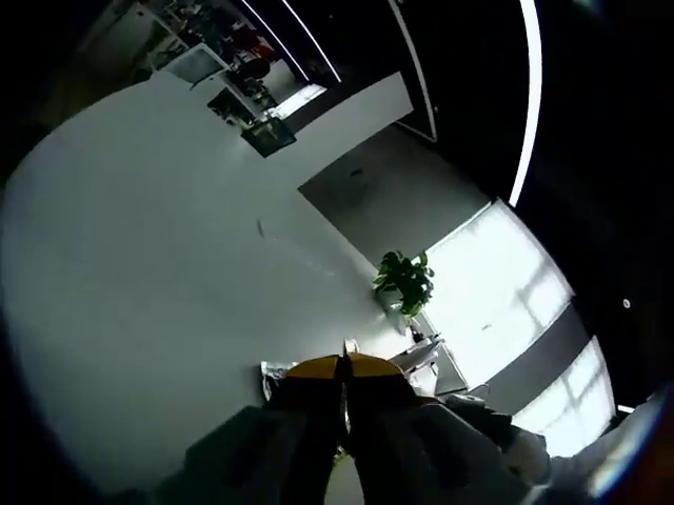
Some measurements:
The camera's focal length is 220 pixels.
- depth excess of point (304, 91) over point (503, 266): 2.57 m
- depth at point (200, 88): 1.23 m
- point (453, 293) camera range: 2.37 m
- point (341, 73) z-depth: 3.83 m
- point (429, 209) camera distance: 2.82 m
